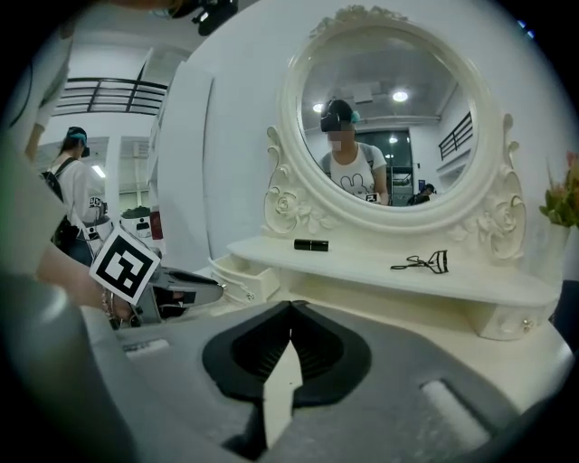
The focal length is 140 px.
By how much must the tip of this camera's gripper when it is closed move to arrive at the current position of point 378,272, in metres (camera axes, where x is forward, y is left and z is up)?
(0.076, -0.140, -0.010)

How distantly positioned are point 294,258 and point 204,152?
0.804m

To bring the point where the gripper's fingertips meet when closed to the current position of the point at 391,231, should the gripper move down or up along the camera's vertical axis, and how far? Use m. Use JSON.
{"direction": "up", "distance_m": 0.052}

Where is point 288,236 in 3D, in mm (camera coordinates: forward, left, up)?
(377, 8, -14)

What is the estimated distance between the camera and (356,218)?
261 mm

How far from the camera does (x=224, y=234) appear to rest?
635mm

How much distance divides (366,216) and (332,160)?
0.155 metres

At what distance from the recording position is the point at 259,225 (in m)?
0.487

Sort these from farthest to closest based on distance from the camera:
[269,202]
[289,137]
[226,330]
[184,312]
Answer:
[269,202], [289,137], [184,312], [226,330]

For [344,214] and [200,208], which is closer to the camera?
[344,214]

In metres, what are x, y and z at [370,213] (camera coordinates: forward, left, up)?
(0.242, -0.154, 0.034)

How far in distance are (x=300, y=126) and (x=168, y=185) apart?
661mm

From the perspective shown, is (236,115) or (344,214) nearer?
(344,214)

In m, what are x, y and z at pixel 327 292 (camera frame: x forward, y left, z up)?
(0.277, -0.078, -0.133)

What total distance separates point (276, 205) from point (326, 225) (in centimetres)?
14.1

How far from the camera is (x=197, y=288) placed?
0.168m

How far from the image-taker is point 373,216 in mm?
240

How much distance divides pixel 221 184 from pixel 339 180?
1.778ft

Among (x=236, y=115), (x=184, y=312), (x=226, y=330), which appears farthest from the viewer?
(x=236, y=115)

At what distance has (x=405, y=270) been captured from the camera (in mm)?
173

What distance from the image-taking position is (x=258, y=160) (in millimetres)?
438

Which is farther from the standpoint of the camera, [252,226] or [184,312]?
[252,226]

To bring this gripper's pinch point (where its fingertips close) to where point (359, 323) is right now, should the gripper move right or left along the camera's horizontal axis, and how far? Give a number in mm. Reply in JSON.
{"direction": "right", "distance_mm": 47}

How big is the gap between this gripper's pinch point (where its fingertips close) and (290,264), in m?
0.126

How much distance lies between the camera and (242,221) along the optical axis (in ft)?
1.762

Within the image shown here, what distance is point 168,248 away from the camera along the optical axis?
0.547 meters

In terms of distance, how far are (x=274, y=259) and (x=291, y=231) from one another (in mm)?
130
